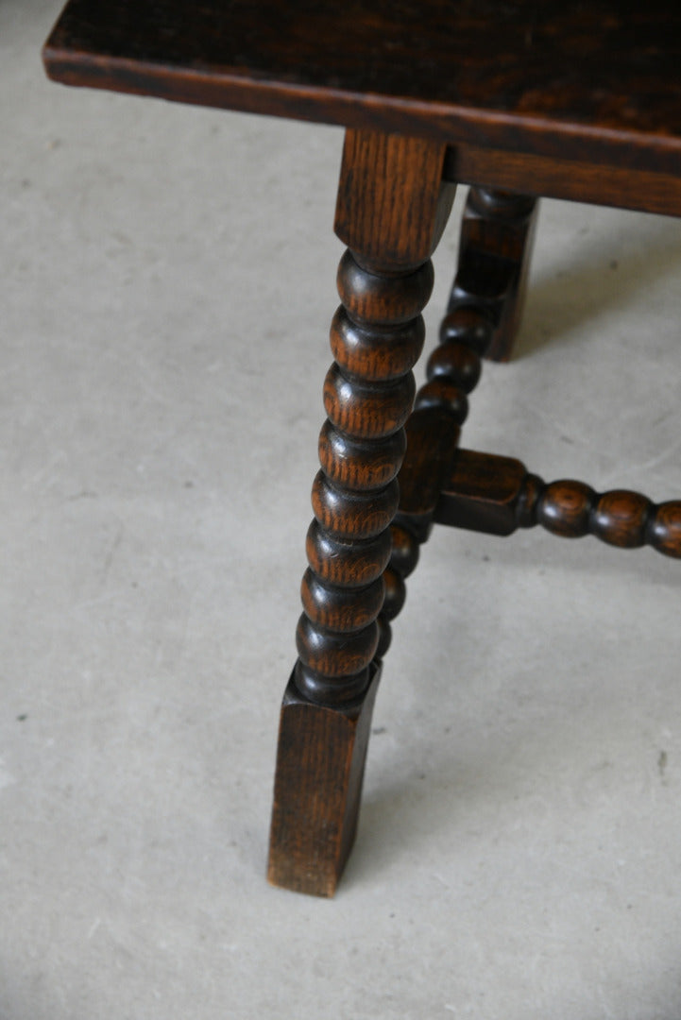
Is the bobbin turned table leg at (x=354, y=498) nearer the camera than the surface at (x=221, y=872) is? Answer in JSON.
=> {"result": true}
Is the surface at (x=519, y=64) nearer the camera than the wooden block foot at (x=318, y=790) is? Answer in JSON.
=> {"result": true}
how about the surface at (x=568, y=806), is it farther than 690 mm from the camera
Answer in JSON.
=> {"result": true}
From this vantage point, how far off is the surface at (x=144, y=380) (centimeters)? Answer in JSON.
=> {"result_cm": 147.2}
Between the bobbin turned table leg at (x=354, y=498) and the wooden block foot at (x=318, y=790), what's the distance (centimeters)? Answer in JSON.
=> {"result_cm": 19.7}
